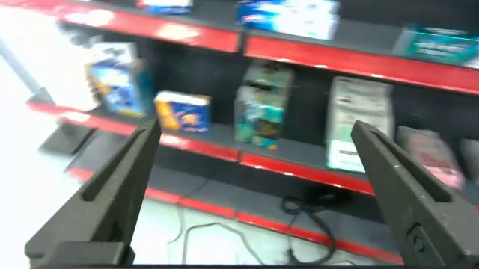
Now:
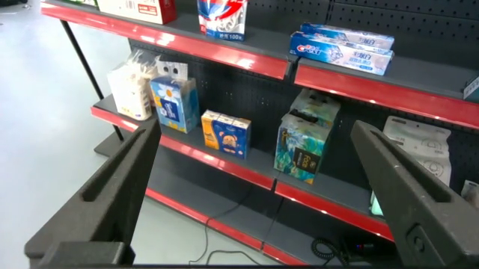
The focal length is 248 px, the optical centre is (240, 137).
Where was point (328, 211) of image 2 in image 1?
[292, 173]
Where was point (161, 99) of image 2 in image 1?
[108, 84]
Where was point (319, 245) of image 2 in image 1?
[288, 203]
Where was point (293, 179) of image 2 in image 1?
[256, 148]
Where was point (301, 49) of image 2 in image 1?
[247, 20]
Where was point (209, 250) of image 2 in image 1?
[186, 228]
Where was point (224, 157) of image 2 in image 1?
[185, 136]
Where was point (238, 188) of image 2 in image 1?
[204, 164]
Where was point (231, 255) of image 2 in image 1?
[208, 228]
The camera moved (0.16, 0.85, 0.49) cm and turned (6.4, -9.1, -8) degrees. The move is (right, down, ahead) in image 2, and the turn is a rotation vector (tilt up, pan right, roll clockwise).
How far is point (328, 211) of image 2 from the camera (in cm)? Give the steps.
Match in image 1: (292, 173)
Lens distortion: small
With the camera's turn undone = (292, 173) rotated by (-6.4, 9.1, 8) degrees = (329, 215)
Shift in y = 215 - 211 = 4 px, too small to triangulate
Depth by eye ≈ 71.5 cm
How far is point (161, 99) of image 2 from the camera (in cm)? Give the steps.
Match in image 1: (108, 84)
Lens distortion: small
With the camera's turn undone = (108, 84) rotated by (-6.4, 9.1, 8) degrees = (163, 101)
Shift in x = 163 - 161 = 2 px, too small to triangulate
Depth by eye ≈ 84.0 cm
